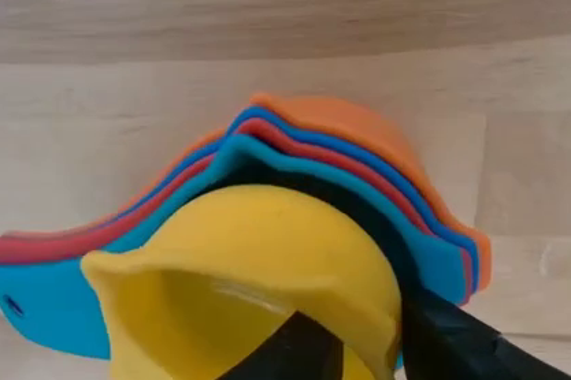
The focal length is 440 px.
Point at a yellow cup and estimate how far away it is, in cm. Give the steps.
Pixel: (259, 254)
Edges: (84, 257), (399, 335)
Apparent size = √((399 - 84)² + (335 - 257)²) = 325 px
Actual size ≈ 6.9 cm
Distance from the camera = focal length × actual size / apparent size = 440 × 6.9 / 325 = 9.3 cm
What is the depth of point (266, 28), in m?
0.140
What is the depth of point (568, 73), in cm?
13.6
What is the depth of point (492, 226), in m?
0.163
